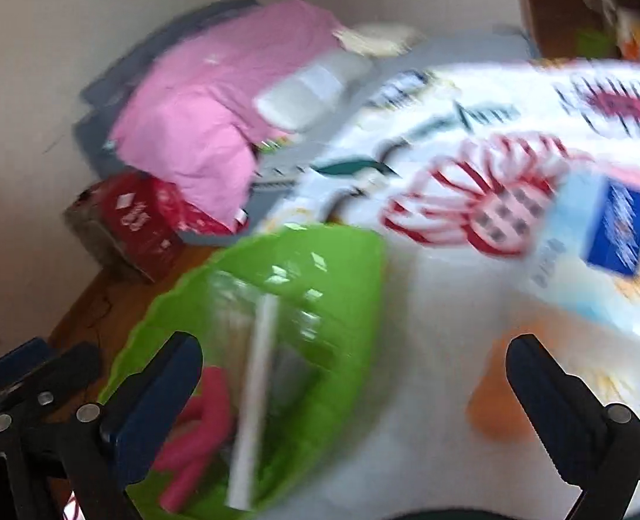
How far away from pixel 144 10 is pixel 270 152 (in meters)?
1.721

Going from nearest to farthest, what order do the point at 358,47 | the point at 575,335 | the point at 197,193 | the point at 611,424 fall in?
the point at 611,424 → the point at 575,335 → the point at 197,193 → the point at 358,47

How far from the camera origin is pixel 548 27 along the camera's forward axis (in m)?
2.603

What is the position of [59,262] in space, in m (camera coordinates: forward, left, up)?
(1.678, 1.499, -0.051)

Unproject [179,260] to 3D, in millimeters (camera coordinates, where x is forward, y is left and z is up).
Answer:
(1793, 738, -10)

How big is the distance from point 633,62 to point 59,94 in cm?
357.1

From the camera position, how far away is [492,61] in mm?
1354

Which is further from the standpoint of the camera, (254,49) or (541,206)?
(254,49)

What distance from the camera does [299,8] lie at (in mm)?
2032

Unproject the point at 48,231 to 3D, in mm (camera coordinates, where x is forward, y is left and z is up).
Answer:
(1603, 1534, 117)

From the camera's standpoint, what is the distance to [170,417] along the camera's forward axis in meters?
0.086

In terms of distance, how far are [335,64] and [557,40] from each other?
2449 mm

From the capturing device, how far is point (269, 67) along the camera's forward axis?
1.482m

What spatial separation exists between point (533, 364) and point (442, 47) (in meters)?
2.137

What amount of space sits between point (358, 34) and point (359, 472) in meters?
2.425

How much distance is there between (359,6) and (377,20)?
249 millimetres

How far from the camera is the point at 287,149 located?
4.358 feet

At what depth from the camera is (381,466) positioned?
0.165m

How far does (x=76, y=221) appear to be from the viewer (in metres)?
1.610

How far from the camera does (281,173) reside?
125.2 cm

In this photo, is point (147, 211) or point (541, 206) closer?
point (541, 206)

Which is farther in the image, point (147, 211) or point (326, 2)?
point (326, 2)

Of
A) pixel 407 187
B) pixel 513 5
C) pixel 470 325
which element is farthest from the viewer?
pixel 513 5
